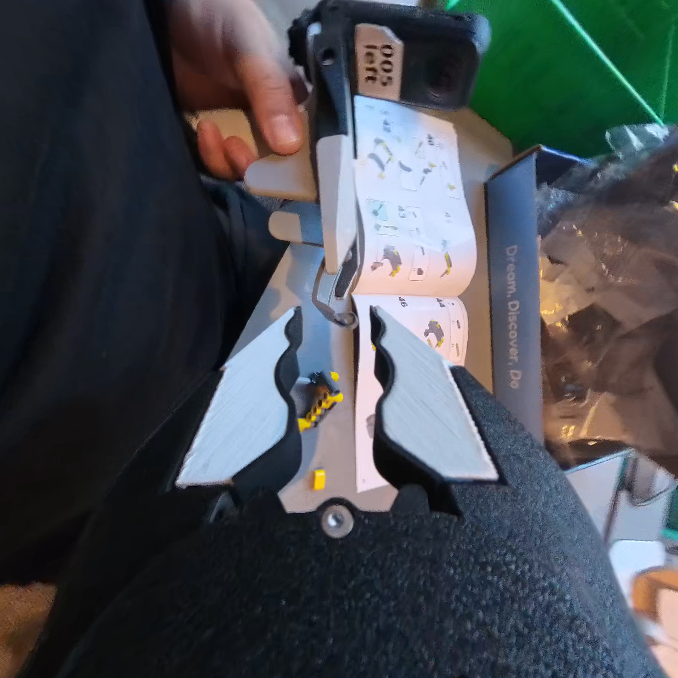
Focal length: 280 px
**What's the depth of the dark box at [513, 275] in this frame? Measure in cm.**
29.5 centimeters

**quick check: pixel [592, 337] or pixel [133, 321] closer to cam?**
pixel [133, 321]

**I'd like to know the distance between pixel [133, 321] and the dark box at [513, 275]. Measure in cm.**
32.8 centimeters

**Can you tell how much farther the camera is from pixel [388, 385] than from pixel [178, 464]? Measure in cm.**
2.9 centimeters

**Which lies at the greater depth: pixel [156, 39] or pixel [652, 504]?**
pixel [652, 504]

**Compute the norm of the vector from pixel [178, 464] to pixel [316, 384]. Measure in cm.**
17.1 centimeters

**Estimate the distance from the camera to pixel [316, 384]. Measure in cm.**
23.4 centimeters

**What distance is there between pixel [388, 385] and pixel [156, 39]? Measure in cm.**
21.1 centimeters

